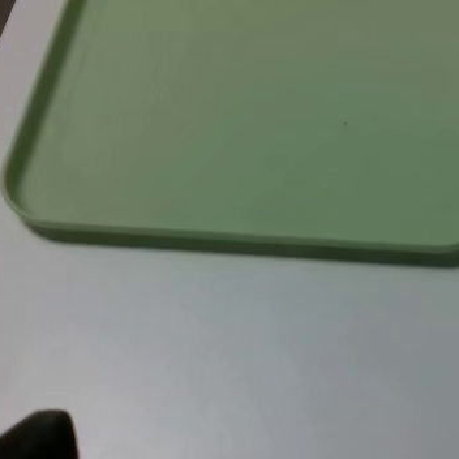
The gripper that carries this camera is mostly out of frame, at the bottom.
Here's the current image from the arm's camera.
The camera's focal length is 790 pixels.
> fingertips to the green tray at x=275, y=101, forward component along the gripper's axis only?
About 30 centimeters
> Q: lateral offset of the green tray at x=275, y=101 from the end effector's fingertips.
4 centimeters to the left
